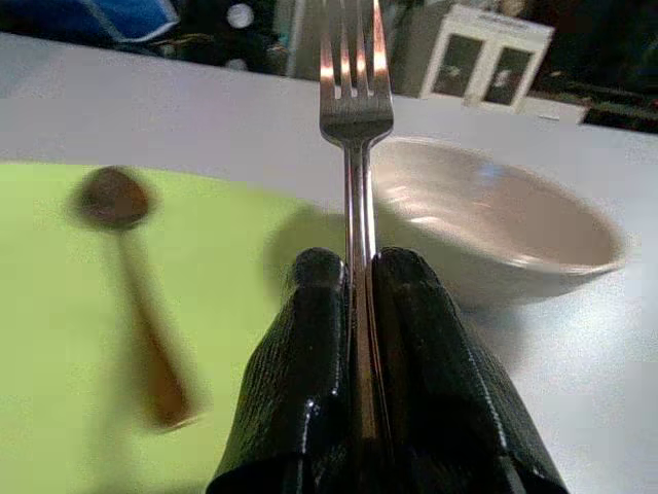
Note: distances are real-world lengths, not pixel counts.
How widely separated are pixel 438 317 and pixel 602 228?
0.223m

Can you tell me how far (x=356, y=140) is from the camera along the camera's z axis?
13.2 cm

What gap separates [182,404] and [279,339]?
92mm

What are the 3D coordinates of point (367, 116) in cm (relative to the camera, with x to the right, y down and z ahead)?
(1.2, -4.1, 13.5)

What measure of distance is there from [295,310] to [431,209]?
23.1 cm

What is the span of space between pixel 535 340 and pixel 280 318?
200 millimetres

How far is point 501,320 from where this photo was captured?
0.236m

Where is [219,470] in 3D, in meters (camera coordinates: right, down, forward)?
(-0.015, 0.032, 0.058)

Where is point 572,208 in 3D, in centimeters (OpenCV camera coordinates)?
(15.2, -2.2, 26.1)

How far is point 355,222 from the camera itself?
0.369 ft

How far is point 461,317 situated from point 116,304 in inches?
6.06

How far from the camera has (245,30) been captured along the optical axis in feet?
3.077

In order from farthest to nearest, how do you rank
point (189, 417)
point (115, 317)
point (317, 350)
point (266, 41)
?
point (266, 41)
point (115, 317)
point (189, 417)
point (317, 350)

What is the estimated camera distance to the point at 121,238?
21.8 cm

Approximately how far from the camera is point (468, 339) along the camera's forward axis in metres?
0.065

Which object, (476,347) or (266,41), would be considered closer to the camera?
(476,347)

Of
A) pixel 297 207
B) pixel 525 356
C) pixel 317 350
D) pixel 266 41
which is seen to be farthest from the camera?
pixel 266 41

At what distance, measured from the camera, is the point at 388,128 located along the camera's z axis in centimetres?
13.4

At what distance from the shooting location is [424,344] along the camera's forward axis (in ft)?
0.207

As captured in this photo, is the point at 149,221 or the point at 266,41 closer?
the point at 149,221

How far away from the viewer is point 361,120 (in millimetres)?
135

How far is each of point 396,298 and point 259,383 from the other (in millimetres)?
28

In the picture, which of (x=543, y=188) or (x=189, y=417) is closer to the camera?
(x=189, y=417)
